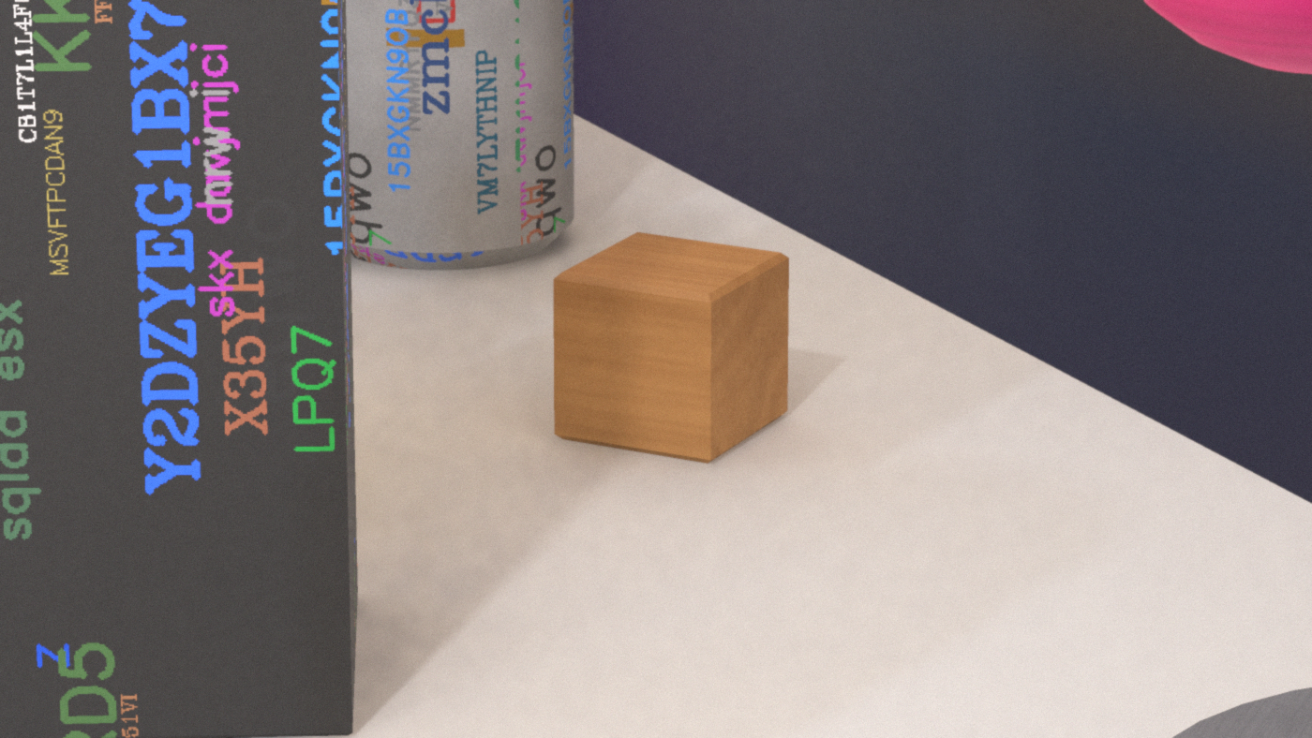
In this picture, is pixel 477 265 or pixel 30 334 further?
pixel 477 265

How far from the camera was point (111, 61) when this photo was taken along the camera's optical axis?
0.76 metres

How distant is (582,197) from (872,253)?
0.21 metres

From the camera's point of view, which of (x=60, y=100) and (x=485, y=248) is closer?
(x=60, y=100)

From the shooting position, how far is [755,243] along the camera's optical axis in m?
1.10

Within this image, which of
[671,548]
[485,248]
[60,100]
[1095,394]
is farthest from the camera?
[485,248]

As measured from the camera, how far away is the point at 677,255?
96.0 centimetres

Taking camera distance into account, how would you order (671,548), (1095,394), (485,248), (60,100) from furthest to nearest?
(485,248) → (1095,394) → (671,548) → (60,100)

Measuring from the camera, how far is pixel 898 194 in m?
1.31

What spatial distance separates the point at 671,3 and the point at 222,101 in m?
0.67

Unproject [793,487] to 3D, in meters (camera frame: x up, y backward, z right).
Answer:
(-0.024, -0.931, 0.028)

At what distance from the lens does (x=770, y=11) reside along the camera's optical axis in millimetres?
1371

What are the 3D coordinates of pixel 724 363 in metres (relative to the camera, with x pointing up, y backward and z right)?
(0.001, -0.942, 0.014)

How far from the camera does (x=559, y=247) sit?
3.600 ft

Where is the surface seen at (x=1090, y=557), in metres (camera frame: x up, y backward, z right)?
(-0.037, -0.891, 0.085)

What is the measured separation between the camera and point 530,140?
107.2 centimetres

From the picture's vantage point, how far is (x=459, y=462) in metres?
0.95

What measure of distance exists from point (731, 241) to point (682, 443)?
0.17 m

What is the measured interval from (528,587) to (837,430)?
0.374ft

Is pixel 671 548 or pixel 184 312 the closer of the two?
pixel 184 312

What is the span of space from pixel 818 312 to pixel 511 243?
79 millimetres

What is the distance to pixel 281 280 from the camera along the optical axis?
777 mm

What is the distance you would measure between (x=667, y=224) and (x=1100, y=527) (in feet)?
0.77
